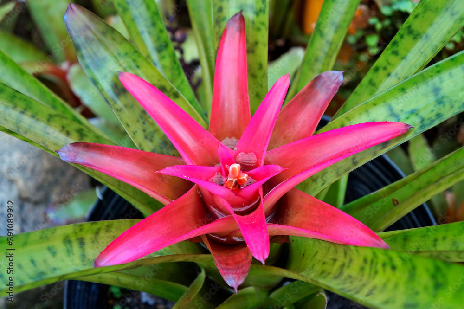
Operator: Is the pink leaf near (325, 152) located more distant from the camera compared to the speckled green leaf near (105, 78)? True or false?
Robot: false
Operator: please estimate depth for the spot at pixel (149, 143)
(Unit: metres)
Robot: about 0.360 m
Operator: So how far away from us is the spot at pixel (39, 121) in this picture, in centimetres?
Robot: about 32.8 cm
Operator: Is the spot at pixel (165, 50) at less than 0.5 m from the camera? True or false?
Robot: true
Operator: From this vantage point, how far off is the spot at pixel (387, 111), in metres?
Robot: about 0.326 m
